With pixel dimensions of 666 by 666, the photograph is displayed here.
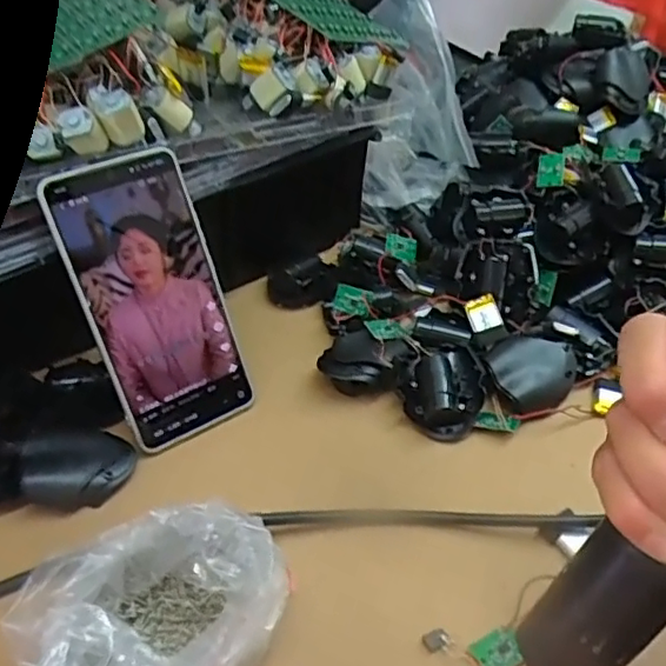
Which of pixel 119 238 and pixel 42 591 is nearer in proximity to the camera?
pixel 42 591

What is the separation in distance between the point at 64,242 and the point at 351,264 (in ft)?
0.75

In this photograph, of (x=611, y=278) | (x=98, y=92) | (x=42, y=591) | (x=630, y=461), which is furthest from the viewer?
(x=611, y=278)

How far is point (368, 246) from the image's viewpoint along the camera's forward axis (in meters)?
0.53

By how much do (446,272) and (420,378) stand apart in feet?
0.40

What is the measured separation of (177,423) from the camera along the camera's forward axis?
400 millimetres

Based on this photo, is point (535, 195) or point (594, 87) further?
point (594, 87)

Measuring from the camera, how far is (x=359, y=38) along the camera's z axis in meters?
0.47

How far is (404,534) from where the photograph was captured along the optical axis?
35.5cm

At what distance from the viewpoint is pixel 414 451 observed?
40.8 cm

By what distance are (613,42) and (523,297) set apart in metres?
0.32

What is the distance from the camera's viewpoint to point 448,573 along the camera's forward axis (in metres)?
0.34

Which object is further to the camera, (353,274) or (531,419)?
(353,274)

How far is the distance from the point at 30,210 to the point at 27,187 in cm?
1.2

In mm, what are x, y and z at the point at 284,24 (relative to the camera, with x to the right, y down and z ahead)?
(-33, -206, 444)

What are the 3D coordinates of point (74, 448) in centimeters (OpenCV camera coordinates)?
(-14.4, 6.5, 37.2)

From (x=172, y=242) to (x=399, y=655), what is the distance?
0.25 metres

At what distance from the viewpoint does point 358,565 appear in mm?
340

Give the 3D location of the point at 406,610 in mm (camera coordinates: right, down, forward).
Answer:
(36, 136, 327)

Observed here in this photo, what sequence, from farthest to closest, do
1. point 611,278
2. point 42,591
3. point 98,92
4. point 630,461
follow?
1. point 611,278
2. point 98,92
3. point 42,591
4. point 630,461

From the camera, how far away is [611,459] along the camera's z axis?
0.719 ft

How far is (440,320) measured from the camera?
1.493 ft

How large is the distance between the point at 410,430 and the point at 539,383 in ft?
0.28
